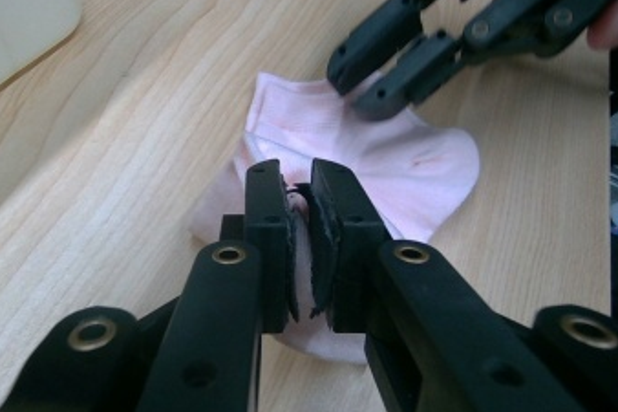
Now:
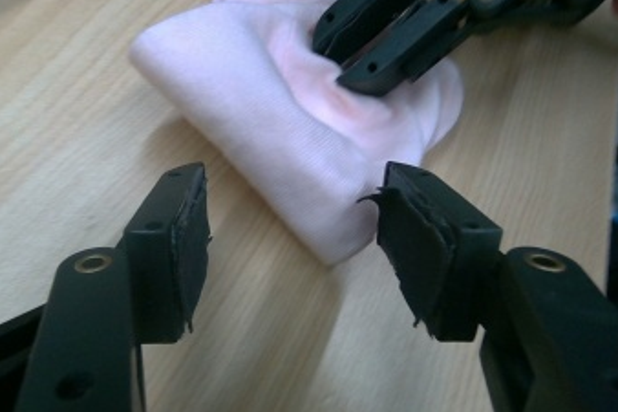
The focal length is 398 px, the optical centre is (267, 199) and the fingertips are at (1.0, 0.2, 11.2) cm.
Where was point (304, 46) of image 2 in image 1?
[329, 119]
